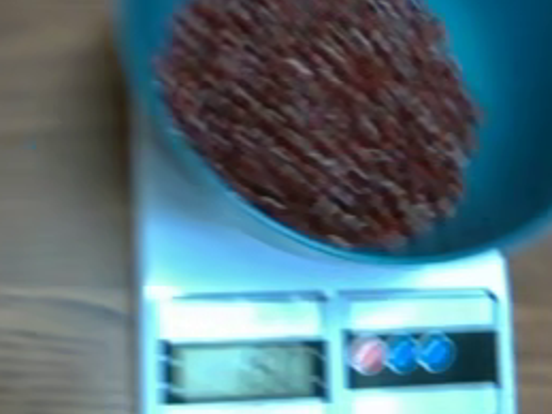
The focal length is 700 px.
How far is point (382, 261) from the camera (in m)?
0.205
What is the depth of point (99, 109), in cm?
30.4
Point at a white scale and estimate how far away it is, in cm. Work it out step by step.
Location: (322, 355)
Edges: (137, 292), (507, 281)
Size in the image = √((507 − 137)² + (292 − 281)²) = 370 px
Real size ≈ 15.5 cm
Distance from the camera = focal length × real size / size in the image = 700 × 15.5 / 370 = 29.3 cm
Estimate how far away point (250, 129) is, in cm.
25.1
